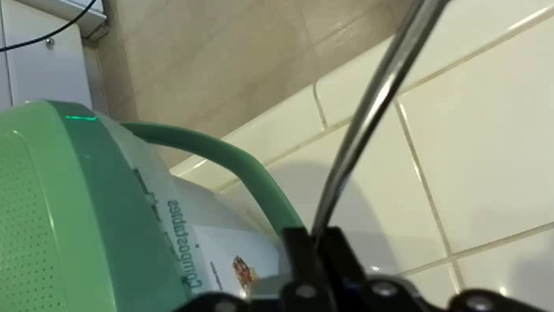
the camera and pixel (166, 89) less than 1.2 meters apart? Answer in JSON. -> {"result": false}
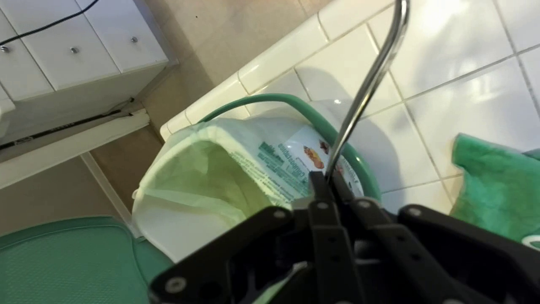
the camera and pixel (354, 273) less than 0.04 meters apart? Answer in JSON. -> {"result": false}
